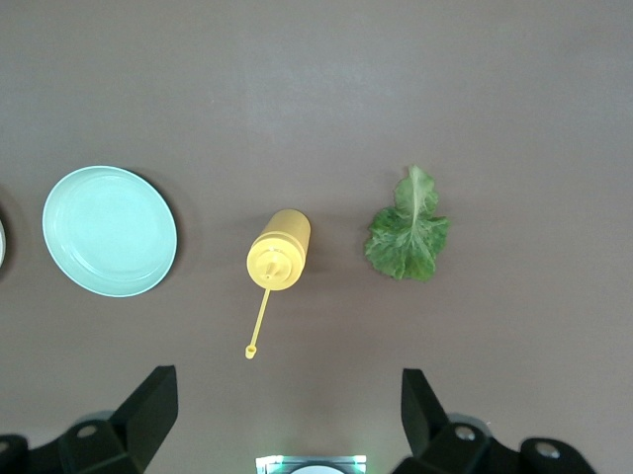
- shallower of the yellow bottle and the plate at (109, 226): yellow bottle
- the leaf real width (m): 0.109
- lens-to-leaf distance (m): 0.558
- width (the plate at (109, 226)) (m): 0.195
